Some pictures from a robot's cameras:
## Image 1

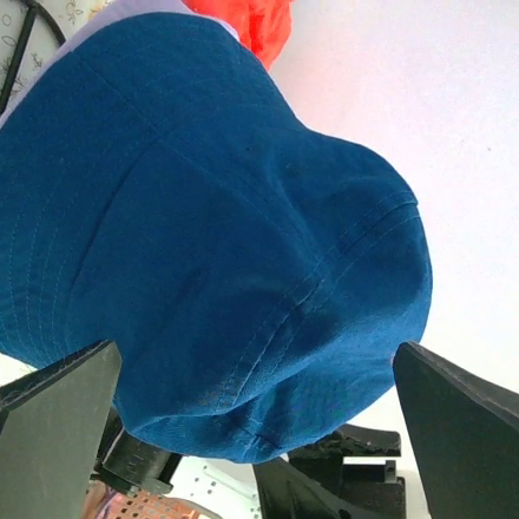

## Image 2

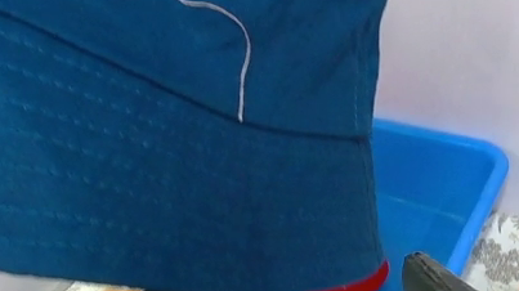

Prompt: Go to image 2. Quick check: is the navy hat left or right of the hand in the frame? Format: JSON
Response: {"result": "left"}

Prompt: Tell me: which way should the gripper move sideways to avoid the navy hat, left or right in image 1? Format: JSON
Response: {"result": "right"}

